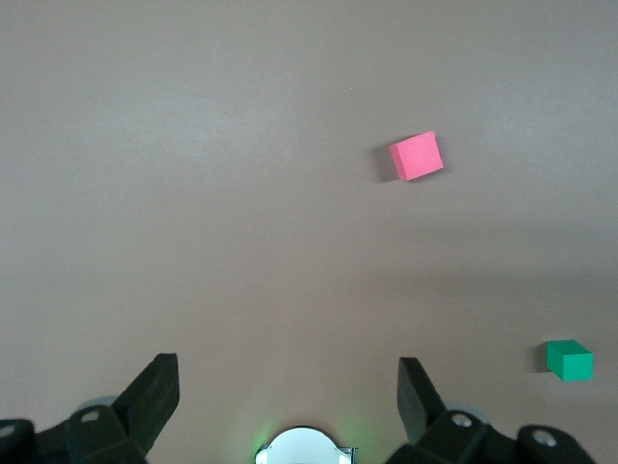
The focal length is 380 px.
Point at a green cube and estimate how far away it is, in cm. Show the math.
Position in the image: (570, 360)
Opposite edges: (569, 340), (569, 380)
Apparent size = 380 - 340 = 40 px
Real size: about 6.9 cm
Depth = focal length * real size / apparent size = 380 * 6.9 / 40 = 65.5 cm
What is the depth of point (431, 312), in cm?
68.1
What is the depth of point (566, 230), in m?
0.645
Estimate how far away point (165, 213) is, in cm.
66.4
